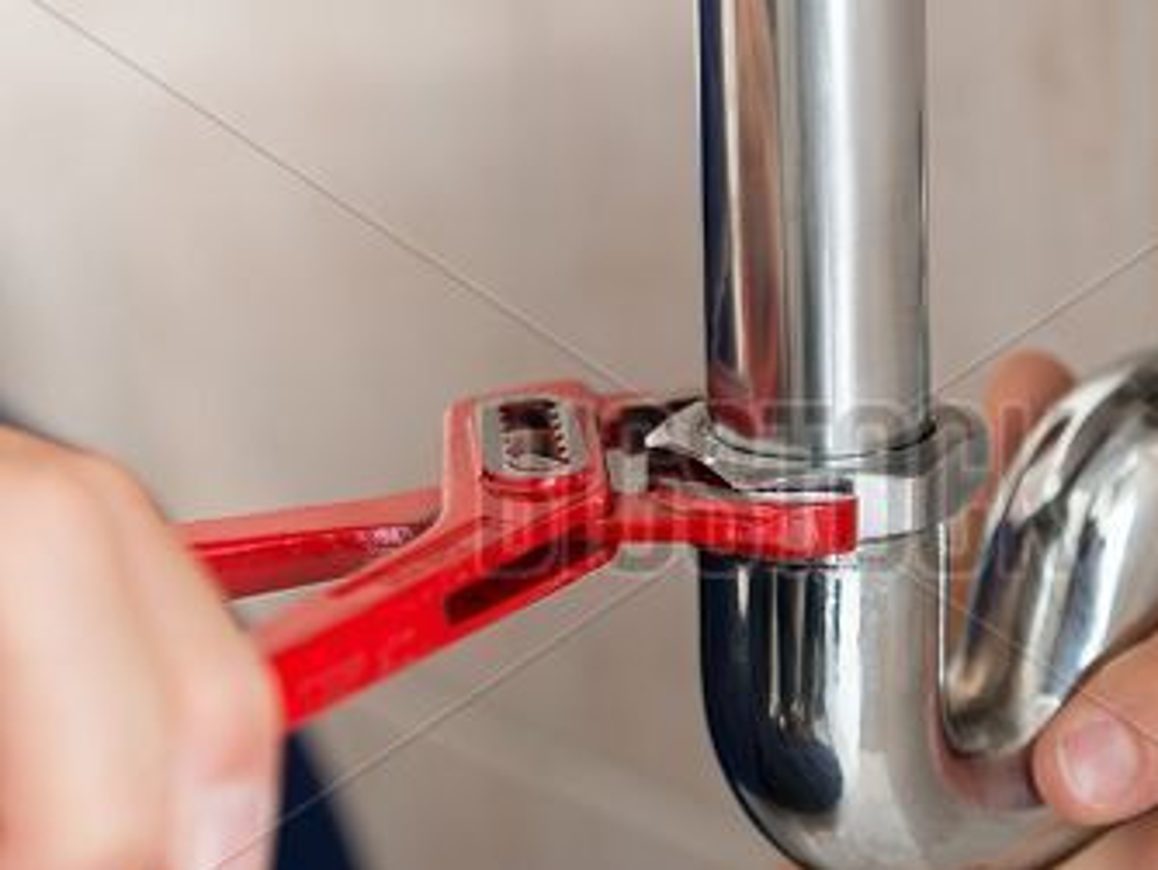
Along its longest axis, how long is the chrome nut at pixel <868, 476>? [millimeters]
It's 48 millimeters long.

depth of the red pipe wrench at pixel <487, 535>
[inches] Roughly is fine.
About 18 inches from the camera.

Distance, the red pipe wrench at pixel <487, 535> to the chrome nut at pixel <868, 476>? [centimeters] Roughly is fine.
Roughly 6 centimeters in a straight line.

